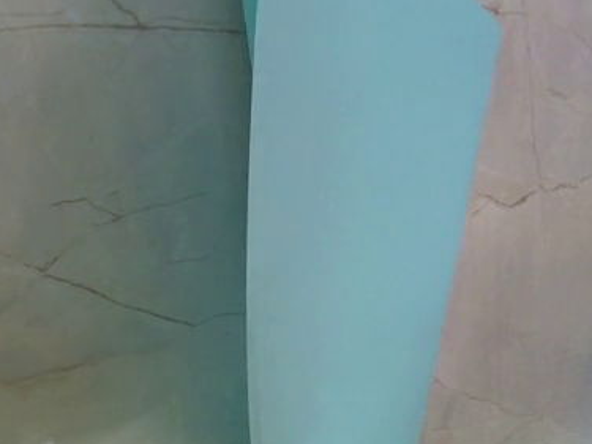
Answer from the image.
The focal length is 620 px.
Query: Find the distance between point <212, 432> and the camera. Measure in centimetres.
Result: 11.9 cm.
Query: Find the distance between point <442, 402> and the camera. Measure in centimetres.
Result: 17.5 cm.
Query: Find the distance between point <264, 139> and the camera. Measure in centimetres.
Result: 11.5 cm.
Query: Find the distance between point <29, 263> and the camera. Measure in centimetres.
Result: 8.9 cm.
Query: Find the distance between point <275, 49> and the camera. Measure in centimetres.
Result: 11.3 cm.
